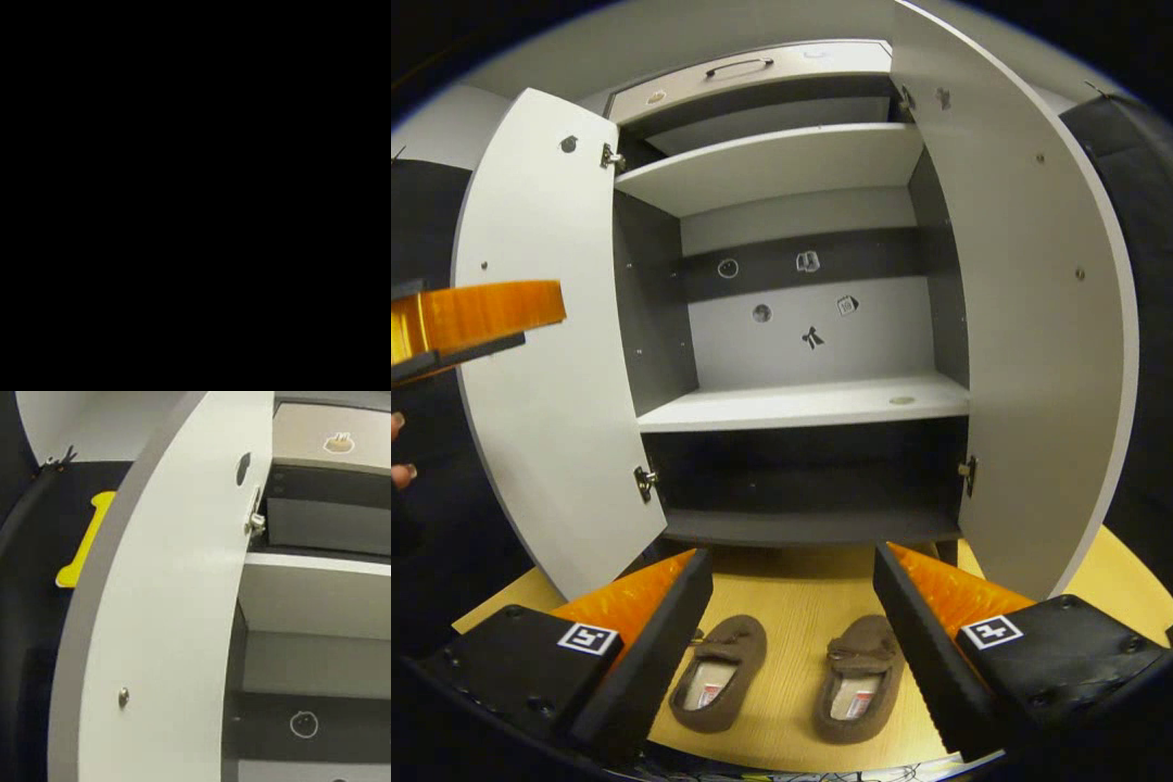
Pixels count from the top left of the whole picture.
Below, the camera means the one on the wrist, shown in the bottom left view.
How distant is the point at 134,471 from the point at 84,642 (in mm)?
91

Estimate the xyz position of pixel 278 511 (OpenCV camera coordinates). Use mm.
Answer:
(118, -131, 639)

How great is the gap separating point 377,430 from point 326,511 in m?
0.162

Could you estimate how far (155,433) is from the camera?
0.679 ft

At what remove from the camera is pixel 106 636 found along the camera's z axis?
0.169 metres

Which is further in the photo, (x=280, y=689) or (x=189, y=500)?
(x=280, y=689)

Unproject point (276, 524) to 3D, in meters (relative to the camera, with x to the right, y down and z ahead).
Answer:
(0.126, -0.114, 0.678)

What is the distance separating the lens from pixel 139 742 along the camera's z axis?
193 millimetres

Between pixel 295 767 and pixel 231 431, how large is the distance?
1.758 feet

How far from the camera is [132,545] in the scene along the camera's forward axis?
0.187 m

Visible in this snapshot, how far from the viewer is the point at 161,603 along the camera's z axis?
23.1 centimetres

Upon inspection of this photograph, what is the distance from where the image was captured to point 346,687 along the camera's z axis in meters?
0.603

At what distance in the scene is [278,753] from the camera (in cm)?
58.9

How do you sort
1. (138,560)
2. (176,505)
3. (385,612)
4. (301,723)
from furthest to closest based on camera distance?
(301,723), (385,612), (176,505), (138,560)

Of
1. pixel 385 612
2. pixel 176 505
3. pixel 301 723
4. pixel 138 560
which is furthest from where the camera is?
pixel 301 723

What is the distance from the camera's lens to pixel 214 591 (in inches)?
13.63

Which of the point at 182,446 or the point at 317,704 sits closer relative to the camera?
the point at 182,446

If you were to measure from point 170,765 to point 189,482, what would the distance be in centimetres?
18.5

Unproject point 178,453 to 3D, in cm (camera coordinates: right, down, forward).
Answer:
(-1.8, -8.1, 22.0)

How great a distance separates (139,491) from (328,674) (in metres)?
0.537

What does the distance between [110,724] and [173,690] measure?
3.42 inches

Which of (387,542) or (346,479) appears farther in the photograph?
(387,542)

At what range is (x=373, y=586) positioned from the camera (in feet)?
1.465
